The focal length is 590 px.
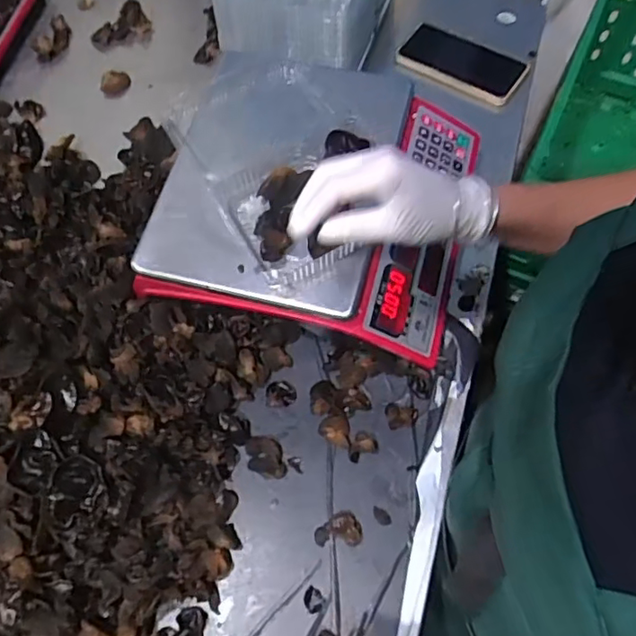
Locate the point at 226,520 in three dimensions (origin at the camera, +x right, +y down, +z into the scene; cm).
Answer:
(-8.6, 19.0, 55.3)

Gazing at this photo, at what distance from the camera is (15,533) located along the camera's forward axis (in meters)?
0.48

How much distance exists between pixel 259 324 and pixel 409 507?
9.14 inches

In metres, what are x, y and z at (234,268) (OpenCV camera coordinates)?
(-0.078, -0.047, 0.554)

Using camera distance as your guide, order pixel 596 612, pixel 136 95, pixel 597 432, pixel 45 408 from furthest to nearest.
1. pixel 136 95
2. pixel 45 408
3. pixel 597 432
4. pixel 596 612

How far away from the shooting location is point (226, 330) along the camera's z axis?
23.58 inches

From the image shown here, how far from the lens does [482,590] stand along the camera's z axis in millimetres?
433

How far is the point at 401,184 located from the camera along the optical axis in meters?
0.40

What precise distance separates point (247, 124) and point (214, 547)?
1.369 feet

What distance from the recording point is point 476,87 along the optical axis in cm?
76.4

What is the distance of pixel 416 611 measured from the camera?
0.52 meters

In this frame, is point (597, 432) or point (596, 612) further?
point (597, 432)

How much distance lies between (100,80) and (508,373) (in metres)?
0.73

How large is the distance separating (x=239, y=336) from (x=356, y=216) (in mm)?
226

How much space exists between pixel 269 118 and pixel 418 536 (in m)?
0.44

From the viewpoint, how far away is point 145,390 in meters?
0.55

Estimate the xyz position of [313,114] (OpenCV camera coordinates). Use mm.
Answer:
(-4, -212, 612)

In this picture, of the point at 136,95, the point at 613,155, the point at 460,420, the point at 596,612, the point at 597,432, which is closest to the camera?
the point at 596,612

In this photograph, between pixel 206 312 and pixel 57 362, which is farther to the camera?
pixel 206 312

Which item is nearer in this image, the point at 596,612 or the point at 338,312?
the point at 596,612

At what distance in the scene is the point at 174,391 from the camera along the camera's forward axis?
1.835 ft

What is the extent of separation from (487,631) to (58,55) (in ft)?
2.95

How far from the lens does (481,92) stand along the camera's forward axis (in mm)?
762
